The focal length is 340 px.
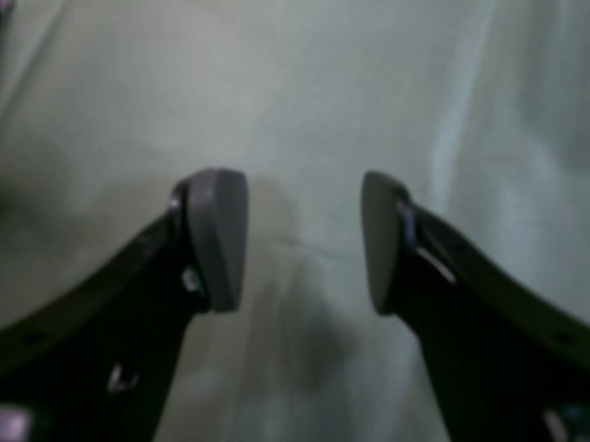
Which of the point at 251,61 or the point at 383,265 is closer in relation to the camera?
the point at 383,265

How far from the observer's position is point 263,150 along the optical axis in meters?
0.17

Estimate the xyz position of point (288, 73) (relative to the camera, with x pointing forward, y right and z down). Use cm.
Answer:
(17.7, -0.3, -7.7)

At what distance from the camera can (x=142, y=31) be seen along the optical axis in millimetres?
195

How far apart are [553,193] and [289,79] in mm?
136

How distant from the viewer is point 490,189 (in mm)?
150

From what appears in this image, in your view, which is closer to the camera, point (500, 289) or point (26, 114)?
point (500, 289)

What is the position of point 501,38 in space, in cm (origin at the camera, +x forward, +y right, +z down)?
(17.1, 10.7, -9.5)

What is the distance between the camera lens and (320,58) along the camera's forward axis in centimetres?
17.8

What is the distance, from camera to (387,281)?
0.09 meters

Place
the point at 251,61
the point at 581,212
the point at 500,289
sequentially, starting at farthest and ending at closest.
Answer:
1. the point at 251,61
2. the point at 581,212
3. the point at 500,289

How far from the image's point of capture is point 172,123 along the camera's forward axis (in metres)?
0.17

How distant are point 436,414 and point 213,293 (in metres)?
0.10

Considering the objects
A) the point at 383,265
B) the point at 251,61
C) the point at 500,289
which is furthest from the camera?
the point at 251,61

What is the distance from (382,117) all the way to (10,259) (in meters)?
0.19

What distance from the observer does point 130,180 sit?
0.17 m

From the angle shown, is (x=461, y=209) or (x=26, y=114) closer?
(x=461, y=209)

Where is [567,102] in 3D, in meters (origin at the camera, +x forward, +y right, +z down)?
(0.157, 0.131, -0.057)

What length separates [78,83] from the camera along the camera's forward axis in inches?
7.43

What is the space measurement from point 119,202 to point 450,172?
15.8 centimetres

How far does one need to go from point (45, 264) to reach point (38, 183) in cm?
4.3

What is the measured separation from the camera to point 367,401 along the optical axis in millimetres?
131

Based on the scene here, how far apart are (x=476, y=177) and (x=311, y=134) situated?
0.08 meters
